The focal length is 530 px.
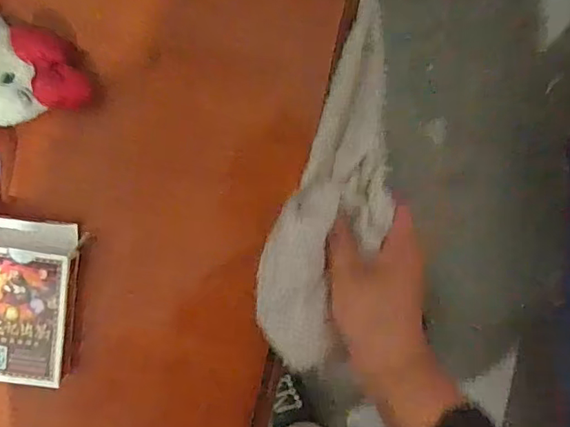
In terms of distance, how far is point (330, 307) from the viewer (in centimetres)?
32.8

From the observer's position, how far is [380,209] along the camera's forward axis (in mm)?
342

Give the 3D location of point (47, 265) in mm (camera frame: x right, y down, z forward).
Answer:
(-147, 32, 326)

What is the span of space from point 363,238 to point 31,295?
212mm

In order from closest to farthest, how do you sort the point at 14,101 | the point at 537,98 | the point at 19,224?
the point at 14,101 → the point at 19,224 → the point at 537,98

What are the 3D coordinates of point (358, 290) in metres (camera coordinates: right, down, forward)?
(0.045, 0.048, 0.330)

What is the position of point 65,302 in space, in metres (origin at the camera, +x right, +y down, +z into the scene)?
(-0.139, 0.057, 0.333)

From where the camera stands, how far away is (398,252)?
33.7cm

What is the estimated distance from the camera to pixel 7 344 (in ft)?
1.097

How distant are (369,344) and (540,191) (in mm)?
622

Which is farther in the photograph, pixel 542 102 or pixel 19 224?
pixel 542 102

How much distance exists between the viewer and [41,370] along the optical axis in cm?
33.7

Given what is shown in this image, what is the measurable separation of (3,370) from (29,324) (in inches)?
1.43

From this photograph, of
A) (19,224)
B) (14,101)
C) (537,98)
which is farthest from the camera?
(537,98)

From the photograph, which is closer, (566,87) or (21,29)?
(21,29)

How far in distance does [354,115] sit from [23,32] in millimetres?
206

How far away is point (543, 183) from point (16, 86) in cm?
76.2

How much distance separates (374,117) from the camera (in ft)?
1.143

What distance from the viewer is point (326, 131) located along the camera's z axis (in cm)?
33.7

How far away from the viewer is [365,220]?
1.117 ft

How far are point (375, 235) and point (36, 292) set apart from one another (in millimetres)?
217

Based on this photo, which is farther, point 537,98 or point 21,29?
point 537,98

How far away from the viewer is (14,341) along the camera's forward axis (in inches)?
13.15
